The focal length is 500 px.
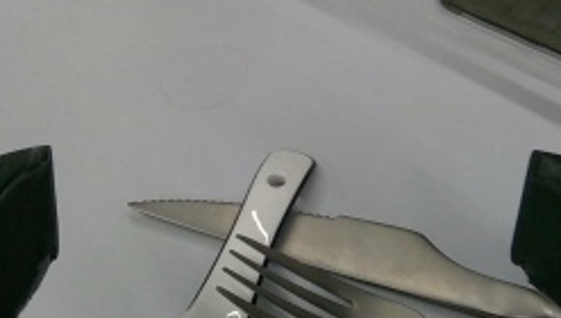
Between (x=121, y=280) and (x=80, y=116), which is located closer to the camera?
(x=121, y=280)

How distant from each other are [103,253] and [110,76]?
3.46 inches

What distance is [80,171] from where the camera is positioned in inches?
7.31

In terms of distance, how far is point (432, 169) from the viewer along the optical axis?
0.176 m

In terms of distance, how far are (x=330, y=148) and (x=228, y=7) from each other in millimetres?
98

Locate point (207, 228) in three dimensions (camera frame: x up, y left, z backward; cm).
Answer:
(-2.3, 2.5, -16.6)

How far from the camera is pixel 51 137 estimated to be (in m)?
0.197

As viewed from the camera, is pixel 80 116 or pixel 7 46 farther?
pixel 7 46

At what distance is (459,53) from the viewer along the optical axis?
0.207 meters

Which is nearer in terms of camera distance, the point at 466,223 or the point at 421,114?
the point at 466,223

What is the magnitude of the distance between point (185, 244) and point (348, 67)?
0.099m

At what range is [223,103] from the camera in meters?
0.201

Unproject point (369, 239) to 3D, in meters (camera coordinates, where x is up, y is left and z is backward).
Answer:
(-0.025, -0.027, -0.160)

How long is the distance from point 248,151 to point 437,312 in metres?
0.082

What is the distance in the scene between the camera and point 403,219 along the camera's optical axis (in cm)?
16.5

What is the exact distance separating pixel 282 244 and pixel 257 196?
0.68 inches

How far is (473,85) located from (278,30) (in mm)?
86

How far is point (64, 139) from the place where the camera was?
19.6cm

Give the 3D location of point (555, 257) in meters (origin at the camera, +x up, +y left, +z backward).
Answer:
(-0.016, -0.044, -0.085)

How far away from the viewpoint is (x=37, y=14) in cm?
24.9

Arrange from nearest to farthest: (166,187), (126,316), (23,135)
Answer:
(126,316)
(166,187)
(23,135)

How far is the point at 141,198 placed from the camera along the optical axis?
0.579ft

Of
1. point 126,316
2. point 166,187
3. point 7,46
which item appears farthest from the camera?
point 7,46
